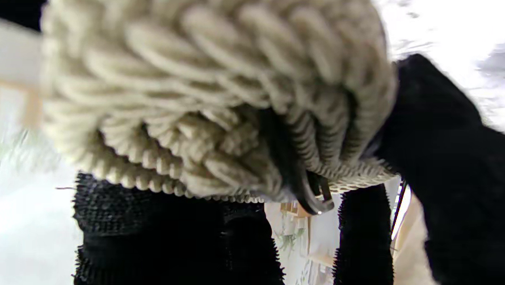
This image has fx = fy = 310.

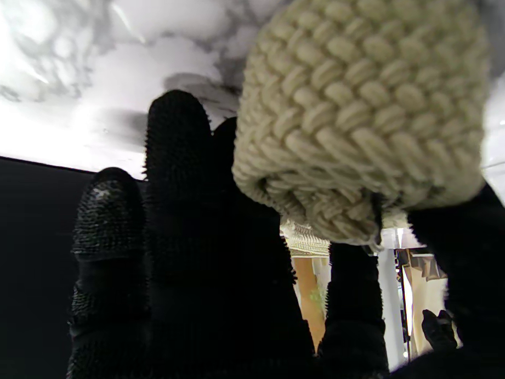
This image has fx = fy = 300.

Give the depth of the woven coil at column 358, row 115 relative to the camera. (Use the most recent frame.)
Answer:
approx. 2.0 inches
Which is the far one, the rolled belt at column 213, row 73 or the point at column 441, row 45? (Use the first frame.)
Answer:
the point at column 441, row 45
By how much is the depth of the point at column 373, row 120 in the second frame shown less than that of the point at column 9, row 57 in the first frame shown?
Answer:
15.5 inches
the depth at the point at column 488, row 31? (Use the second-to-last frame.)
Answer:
approx. 13.0 inches
